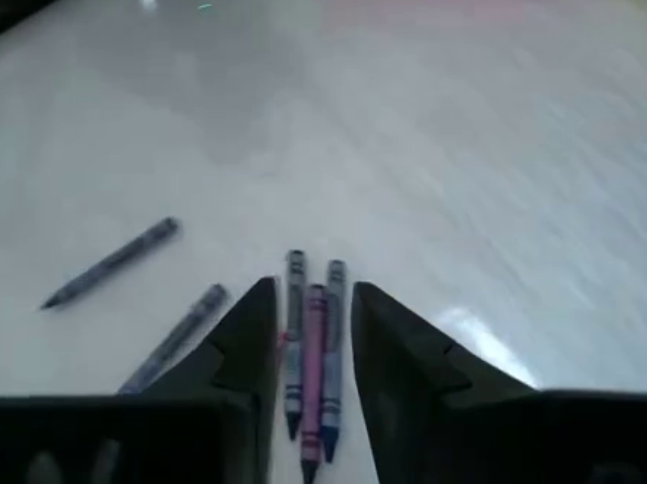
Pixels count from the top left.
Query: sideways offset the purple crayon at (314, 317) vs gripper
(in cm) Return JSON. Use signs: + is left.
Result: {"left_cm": -1.2}
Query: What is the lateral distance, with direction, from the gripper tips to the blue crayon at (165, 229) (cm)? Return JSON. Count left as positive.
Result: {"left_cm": 7.3}
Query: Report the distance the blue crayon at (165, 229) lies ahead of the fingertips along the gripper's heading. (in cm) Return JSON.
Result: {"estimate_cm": 16.9}
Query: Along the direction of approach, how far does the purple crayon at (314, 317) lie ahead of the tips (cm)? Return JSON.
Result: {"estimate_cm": 10.7}
